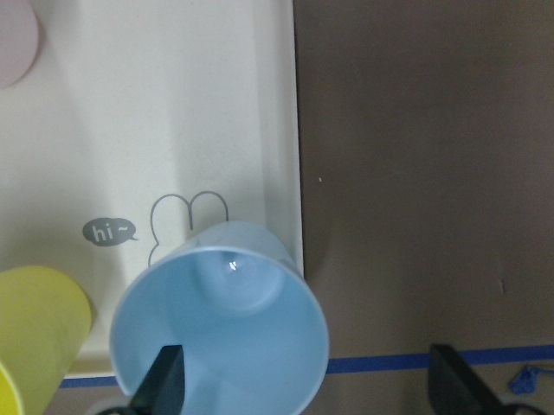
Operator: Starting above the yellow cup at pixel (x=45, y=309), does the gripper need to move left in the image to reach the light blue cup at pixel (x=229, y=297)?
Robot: no
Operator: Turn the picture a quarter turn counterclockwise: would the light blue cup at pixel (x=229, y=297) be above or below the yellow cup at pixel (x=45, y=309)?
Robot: above
